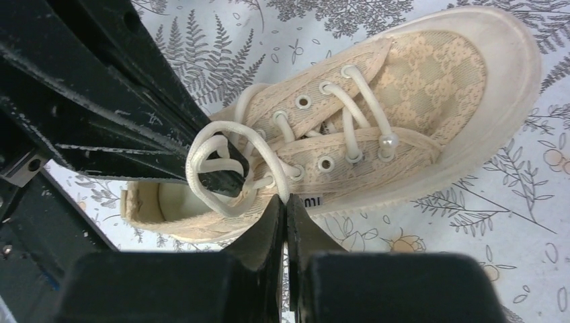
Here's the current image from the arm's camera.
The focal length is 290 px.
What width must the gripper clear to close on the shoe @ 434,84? about 3.4 in
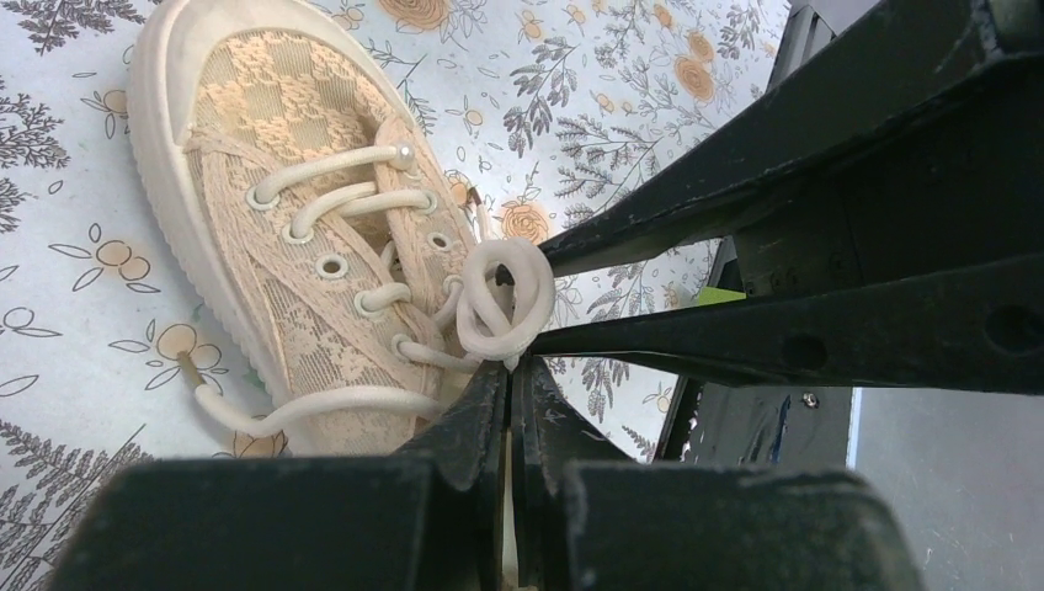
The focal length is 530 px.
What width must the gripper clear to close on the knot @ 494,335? about 0.9 in
